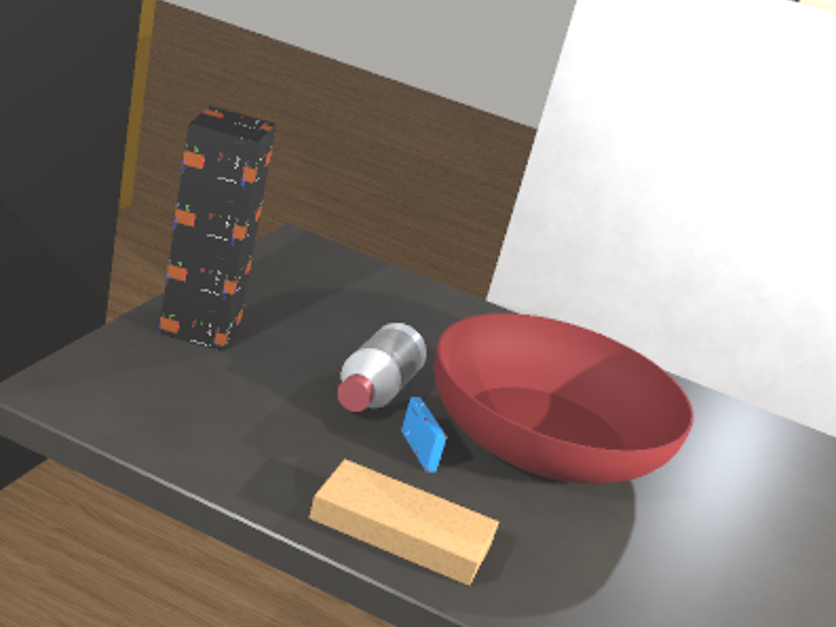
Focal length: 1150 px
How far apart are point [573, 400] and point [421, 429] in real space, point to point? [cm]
20.7 centimeters
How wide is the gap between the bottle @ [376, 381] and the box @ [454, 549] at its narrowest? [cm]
9.0 centimeters
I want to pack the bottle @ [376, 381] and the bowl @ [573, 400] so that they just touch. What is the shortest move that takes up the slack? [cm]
1.8 centimeters
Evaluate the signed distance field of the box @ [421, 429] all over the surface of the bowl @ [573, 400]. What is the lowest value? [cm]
1.7 centimeters
